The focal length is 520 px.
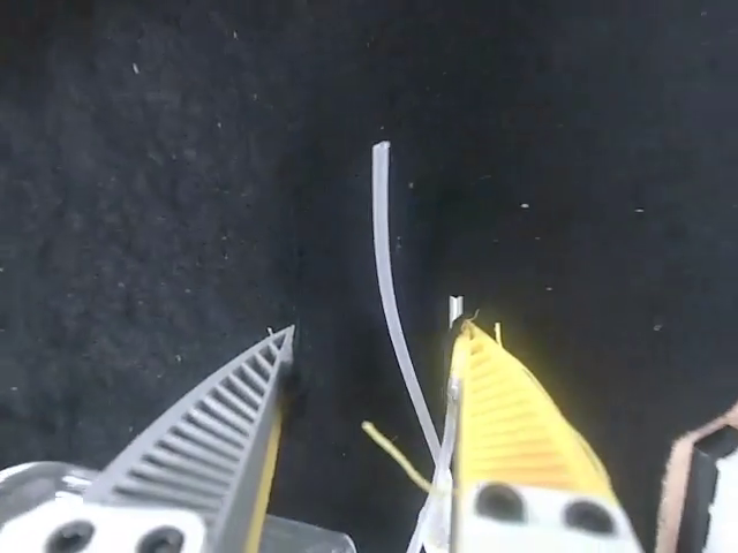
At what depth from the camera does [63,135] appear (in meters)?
0.146

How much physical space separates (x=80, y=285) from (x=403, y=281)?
0.305 ft

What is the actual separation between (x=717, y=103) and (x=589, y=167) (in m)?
0.043

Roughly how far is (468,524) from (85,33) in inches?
5.95

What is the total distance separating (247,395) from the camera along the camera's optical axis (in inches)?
4.22

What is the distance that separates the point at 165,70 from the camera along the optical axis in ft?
0.477

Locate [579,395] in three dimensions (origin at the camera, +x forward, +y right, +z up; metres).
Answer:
(0.163, 0.069, -0.038)

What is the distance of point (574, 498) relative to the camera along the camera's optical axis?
0.077 meters

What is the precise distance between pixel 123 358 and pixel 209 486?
82 millimetres

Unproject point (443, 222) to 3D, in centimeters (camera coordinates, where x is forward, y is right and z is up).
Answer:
(15.4, 2.6, 1.5)

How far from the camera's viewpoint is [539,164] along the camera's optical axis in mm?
154

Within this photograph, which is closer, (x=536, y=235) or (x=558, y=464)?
(x=558, y=464)

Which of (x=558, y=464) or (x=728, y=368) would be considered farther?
(x=728, y=368)

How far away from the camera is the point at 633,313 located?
0.161 metres

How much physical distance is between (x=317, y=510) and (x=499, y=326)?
8.0 centimetres

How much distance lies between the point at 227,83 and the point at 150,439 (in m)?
0.099

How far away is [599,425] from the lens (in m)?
0.164

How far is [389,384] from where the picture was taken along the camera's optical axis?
15.9 centimetres

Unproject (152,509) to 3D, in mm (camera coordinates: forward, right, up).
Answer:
(74, -29, -34)

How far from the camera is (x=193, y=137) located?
14.8 centimetres
